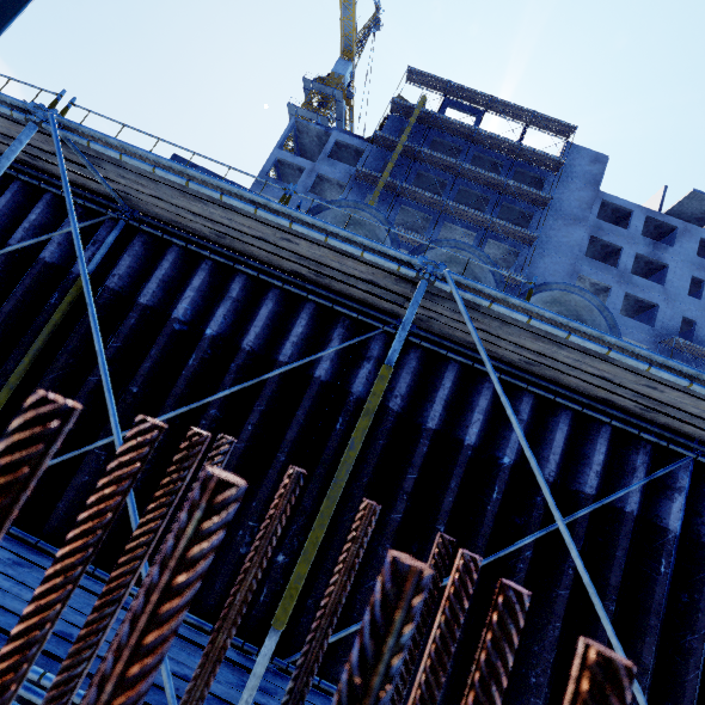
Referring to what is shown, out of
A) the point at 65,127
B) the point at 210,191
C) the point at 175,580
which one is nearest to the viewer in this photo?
the point at 175,580

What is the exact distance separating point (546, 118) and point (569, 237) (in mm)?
11192

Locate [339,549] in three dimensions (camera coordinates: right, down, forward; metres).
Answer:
(-0.14, 2.20, 4.20)

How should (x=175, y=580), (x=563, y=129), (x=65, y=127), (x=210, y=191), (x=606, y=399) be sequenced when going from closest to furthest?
1. (x=175, y=580)
2. (x=210, y=191)
3. (x=65, y=127)
4. (x=606, y=399)
5. (x=563, y=129)

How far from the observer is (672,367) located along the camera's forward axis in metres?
3.19

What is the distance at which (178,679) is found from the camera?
304 centimetres

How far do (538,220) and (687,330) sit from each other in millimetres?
16376

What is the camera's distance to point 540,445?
464 cm

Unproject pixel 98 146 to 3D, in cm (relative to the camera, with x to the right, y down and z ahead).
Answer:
(-237, -192, 369)

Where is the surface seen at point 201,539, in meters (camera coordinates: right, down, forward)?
(-0.10, 0.13, 0.26)

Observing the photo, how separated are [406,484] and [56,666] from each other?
3.32m

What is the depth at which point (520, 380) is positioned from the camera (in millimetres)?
4850

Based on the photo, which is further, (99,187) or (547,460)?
(99,187)

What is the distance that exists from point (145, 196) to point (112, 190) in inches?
21.3

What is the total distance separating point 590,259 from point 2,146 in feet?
122

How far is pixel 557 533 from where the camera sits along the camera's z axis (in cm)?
437

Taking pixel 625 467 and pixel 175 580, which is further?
pixel 625 467

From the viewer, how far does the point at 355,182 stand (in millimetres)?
34095

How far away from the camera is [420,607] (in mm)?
258

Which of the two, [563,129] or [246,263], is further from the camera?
[563,129]

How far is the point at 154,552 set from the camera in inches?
168

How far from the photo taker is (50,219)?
544cm

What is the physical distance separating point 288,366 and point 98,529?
4342mm
